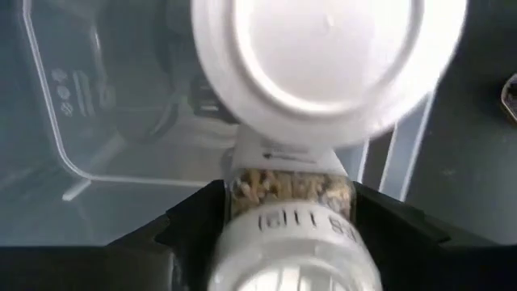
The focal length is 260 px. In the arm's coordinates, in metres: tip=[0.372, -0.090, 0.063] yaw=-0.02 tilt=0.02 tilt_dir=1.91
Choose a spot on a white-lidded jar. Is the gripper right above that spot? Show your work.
White-lidded jar: pixel (291, 190)
Spot straight below the gripper: (279, 143)
Error right in the image ≈ -0.002 m
Error up in the image ≈ 0.016 m (measured parallel to the ground, though from here the point appears below the landing spot)
Image right, in the arm's axes = (cos(yaw), sin(yaw)) = (cos(-0.02), sin(-0.02)) = (1.000, -0.020)
Image up, in the arm's axes = (-sin(yaw), cos(yaw)) = (0.020, 1.000)
Move = error right · image right + error up · image up = -0.002 · (1.000, -0.020) + 0.016 · (0.020, 1.000) = (-0.002, 0.016) m
Target = tip + move = (0.372, -0.090) + (-0.002, 0.016) = (0.370, -0.074) m
Distance to move = √((-0.002)² + 0.016²) = 0.016 m
Lined up (within 0.02 m)? 0.016 < 0.02, so yes
